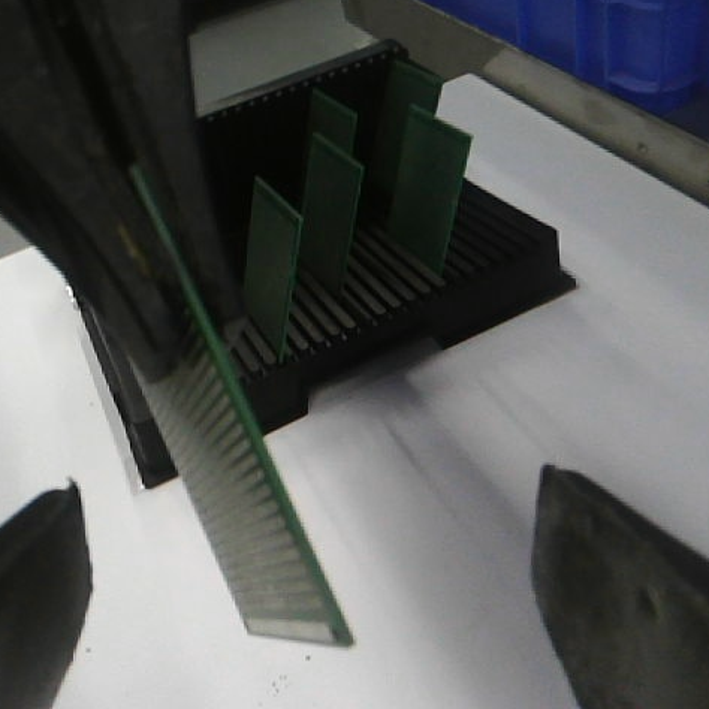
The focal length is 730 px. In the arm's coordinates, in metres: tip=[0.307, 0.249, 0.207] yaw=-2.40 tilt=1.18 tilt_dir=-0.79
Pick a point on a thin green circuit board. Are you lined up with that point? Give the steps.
Thin green circuit board: at (436, 151)
Going straight down, the gripper lands at: (318, 555)
Gap right in the picture: about 0.059 m
Gap up in the picture: about 0.293 m
Picture right, in the arm's axes = (cos(yaw), sin(yaw)) = (cos(-2.40), sin(-2.40)) = (-0.737, -0.675)
Picture up, in the arm's axes = (-sin(yaw), cos(yaw)) = (0.675, -0.737)
Move = gap right * picture right + gap up * picture up = 0.059 * (-0.737, -0.675) + 0.293 * (0.675, -0.737) = (0.154, -0.256) m
Goal = tip + move = (0.307, 0.249) + (0.154, -0.256) = (0.461, -0.007) m
Distance to move = sqrt(0.154^2 + (-0.256)^2) = 0.299 m
Lined up (within 0.02 m)? 0.299 >= 0.02, so no
